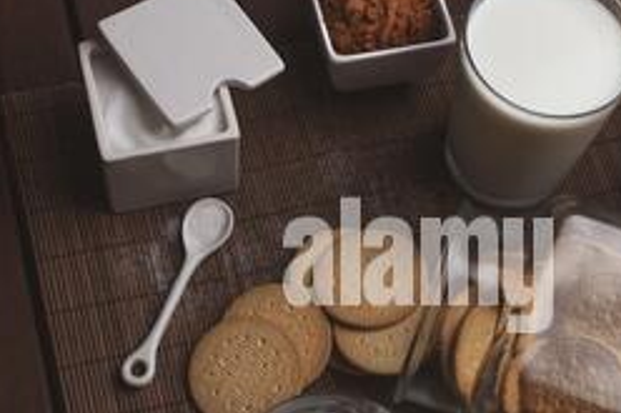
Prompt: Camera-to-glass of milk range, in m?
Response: 0.896

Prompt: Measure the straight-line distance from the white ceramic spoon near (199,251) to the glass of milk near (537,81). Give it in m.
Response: 0.194

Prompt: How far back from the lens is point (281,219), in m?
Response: 0.956

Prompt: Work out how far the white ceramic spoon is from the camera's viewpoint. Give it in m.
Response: 0.939

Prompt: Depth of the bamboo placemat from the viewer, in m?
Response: 0.964

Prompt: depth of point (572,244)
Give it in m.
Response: 0.904

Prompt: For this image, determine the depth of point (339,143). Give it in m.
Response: 0.974

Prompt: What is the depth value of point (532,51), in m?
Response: 0.906

